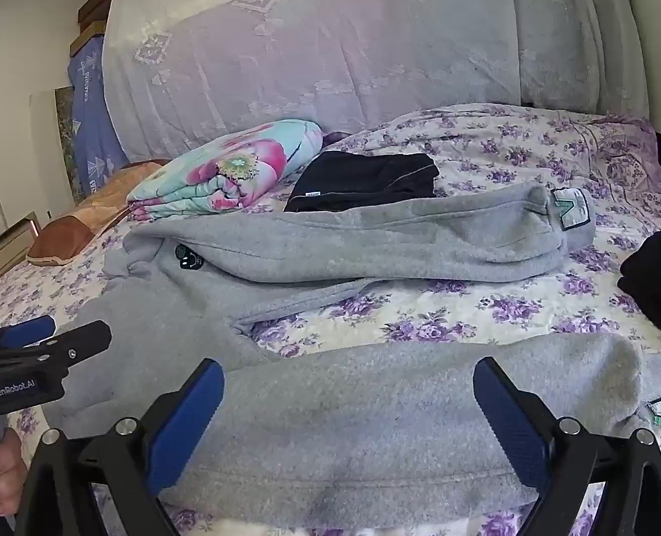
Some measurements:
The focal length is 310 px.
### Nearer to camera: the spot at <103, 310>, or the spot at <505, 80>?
the spot at <103, 310>

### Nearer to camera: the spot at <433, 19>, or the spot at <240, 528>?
the spot at <240, 528>

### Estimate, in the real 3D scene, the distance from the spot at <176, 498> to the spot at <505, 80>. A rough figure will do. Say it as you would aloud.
ninety-seven centimetres

